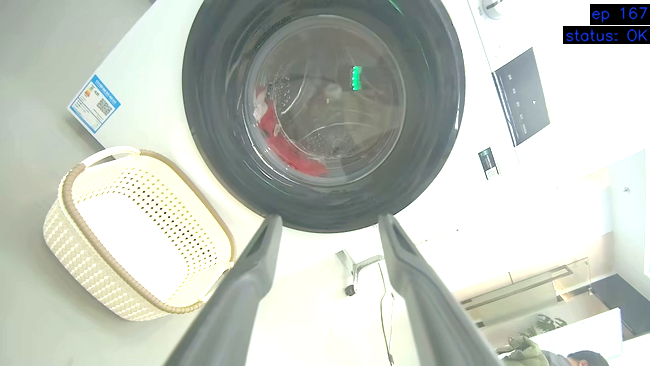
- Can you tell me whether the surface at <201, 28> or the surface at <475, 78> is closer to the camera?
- the surface at <201, 28>
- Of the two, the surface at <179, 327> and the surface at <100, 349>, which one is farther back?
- the surface at <179, 327>
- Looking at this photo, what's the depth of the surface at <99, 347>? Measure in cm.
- 35.9 cm
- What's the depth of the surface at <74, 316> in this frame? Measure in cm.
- 34.7 cm
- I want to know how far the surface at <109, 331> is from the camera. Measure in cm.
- 38.1 cm
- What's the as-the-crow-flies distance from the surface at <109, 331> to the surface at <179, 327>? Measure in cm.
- 13.5 cm
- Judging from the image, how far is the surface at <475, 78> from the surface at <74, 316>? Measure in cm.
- 70.5 cm
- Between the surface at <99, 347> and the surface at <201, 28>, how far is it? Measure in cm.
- 49.3 cm
